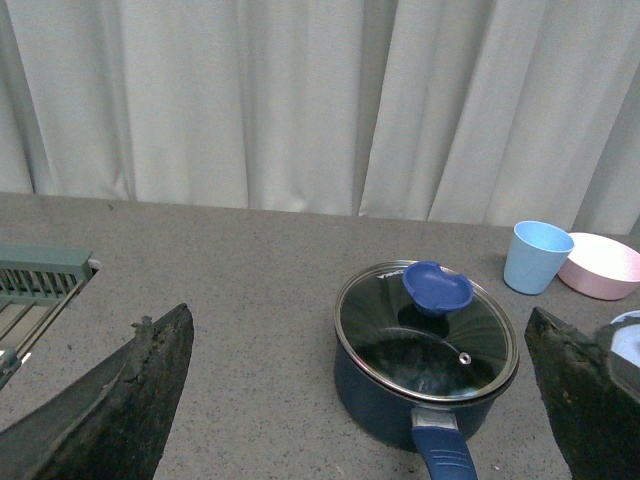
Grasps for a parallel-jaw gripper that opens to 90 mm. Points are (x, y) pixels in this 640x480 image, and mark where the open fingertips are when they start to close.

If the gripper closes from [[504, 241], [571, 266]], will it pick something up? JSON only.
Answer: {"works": true}

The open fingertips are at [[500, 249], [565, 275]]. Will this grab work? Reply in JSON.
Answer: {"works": true}

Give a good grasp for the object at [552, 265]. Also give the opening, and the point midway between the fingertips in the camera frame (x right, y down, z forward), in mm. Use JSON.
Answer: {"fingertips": [[504, 241], [572, 264]], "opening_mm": 90, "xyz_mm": [304, 8, 554]}

